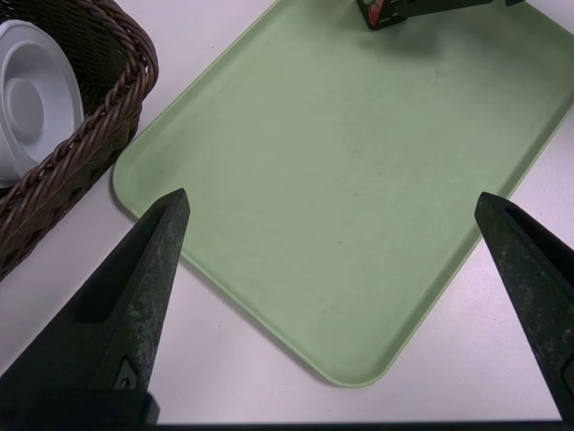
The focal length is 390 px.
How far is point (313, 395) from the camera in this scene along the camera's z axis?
0.946 ft

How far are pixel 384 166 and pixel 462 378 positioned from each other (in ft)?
0.592

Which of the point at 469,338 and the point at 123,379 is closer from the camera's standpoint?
the point at 123,379

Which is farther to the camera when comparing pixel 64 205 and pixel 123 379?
pixel 64 205

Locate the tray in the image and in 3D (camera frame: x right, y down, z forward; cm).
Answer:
(339, 149), at (4.6, -5.6, 33.2)

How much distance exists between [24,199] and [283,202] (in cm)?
17.6

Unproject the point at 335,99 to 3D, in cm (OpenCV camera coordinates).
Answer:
(4.4, -10.3, 34.3)

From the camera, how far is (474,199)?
32.3cm

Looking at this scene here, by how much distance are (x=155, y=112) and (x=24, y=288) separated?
0.575 ft

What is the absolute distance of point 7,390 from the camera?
63 mm

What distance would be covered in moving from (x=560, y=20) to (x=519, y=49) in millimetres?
60

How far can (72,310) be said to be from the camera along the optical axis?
0.078 m

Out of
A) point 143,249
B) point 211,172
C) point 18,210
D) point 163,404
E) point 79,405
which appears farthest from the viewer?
point 211,172

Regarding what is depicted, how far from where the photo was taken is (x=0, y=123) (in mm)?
223

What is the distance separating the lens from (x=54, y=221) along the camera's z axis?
30.8 centimetres

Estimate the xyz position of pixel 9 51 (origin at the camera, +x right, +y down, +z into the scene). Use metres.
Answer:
(-0.163, -0.096, 0.233)

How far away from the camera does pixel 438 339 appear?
29.8 cm

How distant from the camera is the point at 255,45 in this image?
355 millimetres
